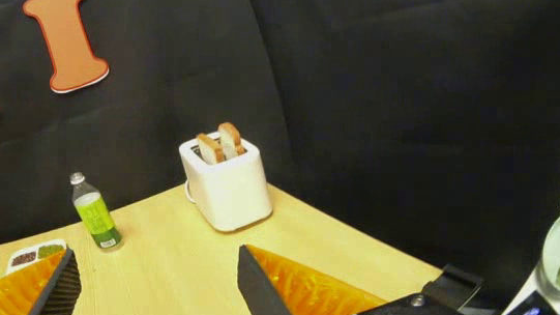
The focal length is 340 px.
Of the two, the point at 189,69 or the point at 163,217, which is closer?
the point at 163,217

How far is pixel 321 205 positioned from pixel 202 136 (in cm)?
61.3

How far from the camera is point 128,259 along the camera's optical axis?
595mm

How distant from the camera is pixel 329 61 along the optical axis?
0.832 m

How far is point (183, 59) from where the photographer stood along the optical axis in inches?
32.70

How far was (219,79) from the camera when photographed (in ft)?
2.976

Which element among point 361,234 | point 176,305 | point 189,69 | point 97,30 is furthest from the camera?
point 189,69

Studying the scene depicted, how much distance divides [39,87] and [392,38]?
870 mm

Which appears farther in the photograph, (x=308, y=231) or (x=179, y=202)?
(x=179, y=202)

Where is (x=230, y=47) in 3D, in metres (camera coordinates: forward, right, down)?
(0.895, -0.131, -0.356)

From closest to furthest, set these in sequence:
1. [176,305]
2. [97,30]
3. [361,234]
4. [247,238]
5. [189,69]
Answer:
[176,305] < [361,234] < [247,238] < [97,30] < [189,69]

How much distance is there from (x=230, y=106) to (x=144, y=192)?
0.378 metres

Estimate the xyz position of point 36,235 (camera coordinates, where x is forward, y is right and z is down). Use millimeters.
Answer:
(713, -635, 282)

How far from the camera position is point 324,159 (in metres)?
1.011

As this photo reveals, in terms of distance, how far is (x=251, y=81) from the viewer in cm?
96.3

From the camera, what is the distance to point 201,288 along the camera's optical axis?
1.613ft

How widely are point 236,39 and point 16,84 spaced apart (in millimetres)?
633

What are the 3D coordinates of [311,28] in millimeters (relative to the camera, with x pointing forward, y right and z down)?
(810, 101, -368)

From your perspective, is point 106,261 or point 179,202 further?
point 179,202

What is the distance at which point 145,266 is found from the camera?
22.32 inches

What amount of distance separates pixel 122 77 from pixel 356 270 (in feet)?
2.413

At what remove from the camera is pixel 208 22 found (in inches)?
32.94

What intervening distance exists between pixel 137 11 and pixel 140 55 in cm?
13.6
